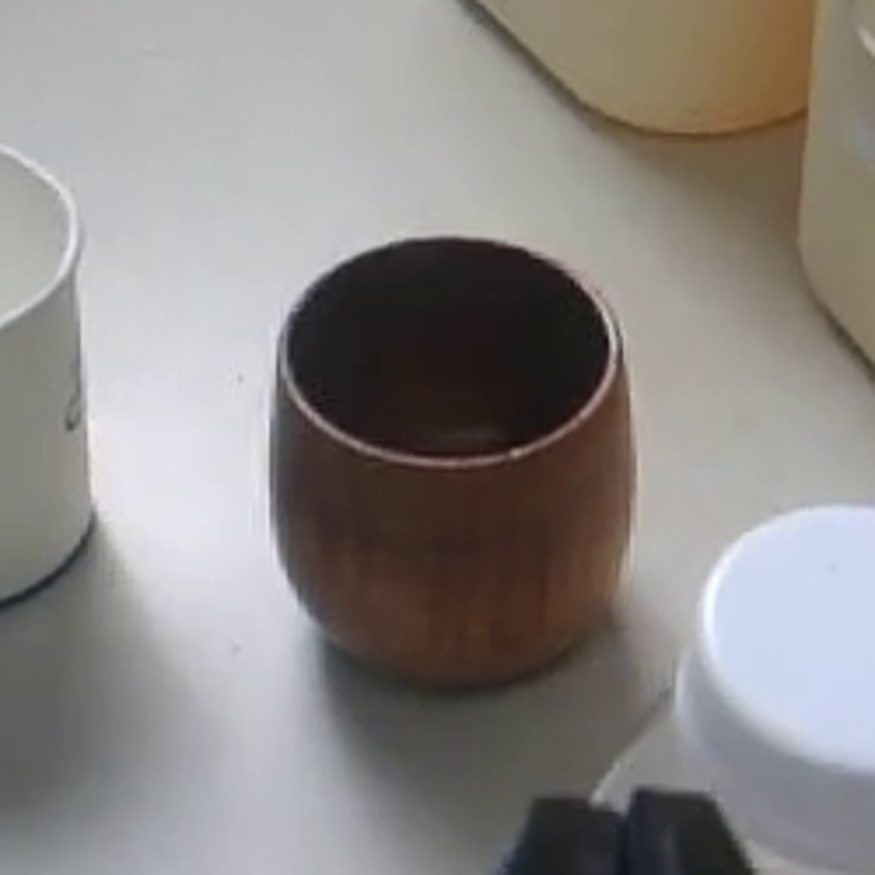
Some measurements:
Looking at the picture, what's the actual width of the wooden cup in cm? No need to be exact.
Approximately 7 centimetres
